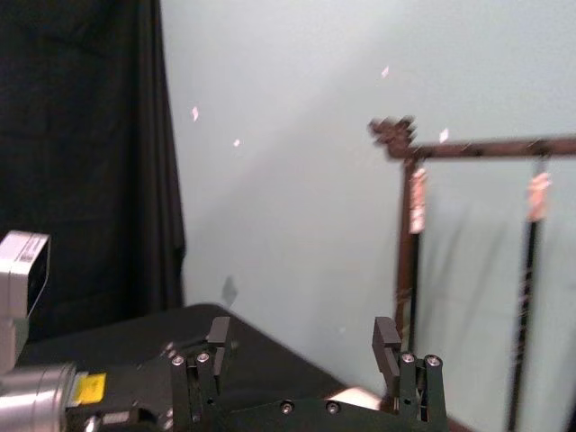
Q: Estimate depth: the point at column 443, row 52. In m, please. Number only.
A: 0.401
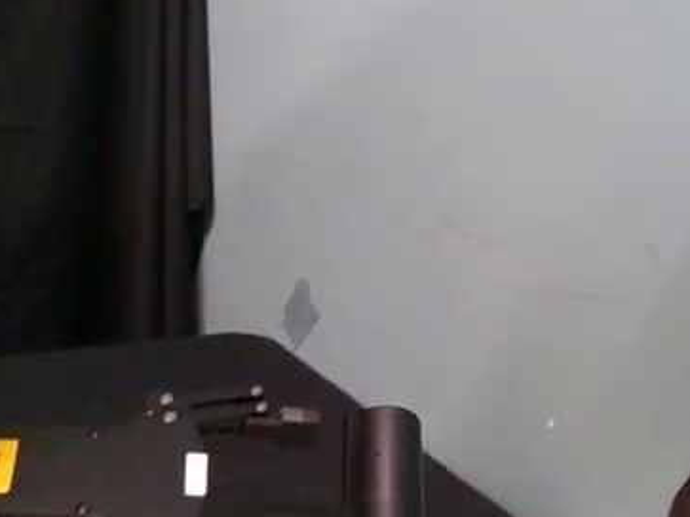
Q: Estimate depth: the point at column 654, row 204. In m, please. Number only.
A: 0.426
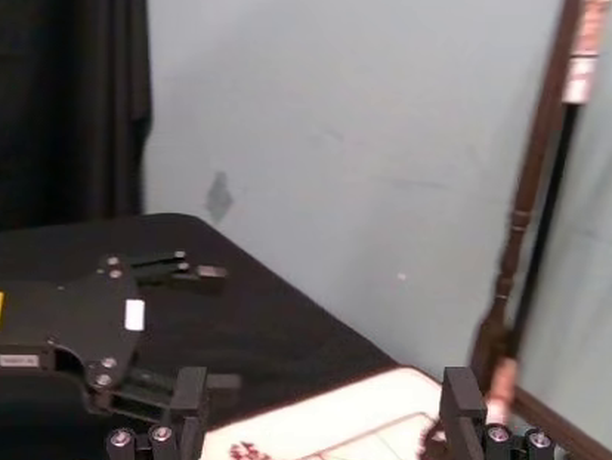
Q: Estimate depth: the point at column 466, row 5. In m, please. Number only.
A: 0.444
